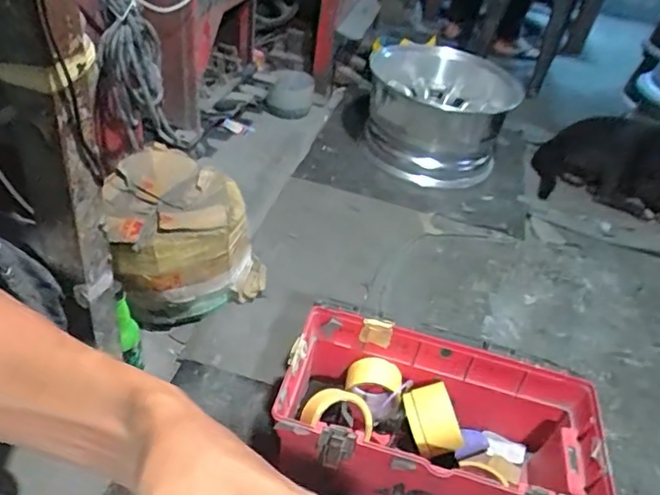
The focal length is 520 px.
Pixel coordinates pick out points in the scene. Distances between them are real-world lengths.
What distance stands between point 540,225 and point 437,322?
1.536 feet

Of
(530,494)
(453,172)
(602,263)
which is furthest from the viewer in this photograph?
(453,172)

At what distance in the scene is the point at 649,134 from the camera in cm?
135.9

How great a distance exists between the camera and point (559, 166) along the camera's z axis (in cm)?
140.9

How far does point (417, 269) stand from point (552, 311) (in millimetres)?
285

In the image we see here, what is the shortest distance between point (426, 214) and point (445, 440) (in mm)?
660

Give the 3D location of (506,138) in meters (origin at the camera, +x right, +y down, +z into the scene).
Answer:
(0.540, -0.333, 1.590)

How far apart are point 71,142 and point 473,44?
192.6 centimetres

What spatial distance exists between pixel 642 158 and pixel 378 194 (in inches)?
26.97

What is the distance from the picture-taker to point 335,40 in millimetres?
1764

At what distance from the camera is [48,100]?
456mm

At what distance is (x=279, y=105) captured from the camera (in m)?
1.632

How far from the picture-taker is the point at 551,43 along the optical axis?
2.126m

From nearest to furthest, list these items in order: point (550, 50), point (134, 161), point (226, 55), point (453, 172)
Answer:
point (134, 161) < point (453, 172) < point (226, 55) < point (550, 50)

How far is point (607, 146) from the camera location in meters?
1.376

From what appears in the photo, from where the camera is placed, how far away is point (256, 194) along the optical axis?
129.6 cm

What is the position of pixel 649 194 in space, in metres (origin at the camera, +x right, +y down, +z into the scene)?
(0.826, -0.137, 1.345)

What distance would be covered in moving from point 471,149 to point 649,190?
0.476 meters

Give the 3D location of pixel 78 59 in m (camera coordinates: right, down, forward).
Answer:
(-0.227, -0.170, 0.469)

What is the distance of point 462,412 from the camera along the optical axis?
81.9 centimetres

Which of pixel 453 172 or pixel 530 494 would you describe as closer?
pixel 530 494

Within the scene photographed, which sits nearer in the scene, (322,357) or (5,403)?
(5,403)

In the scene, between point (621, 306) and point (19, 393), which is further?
point (621, 306)
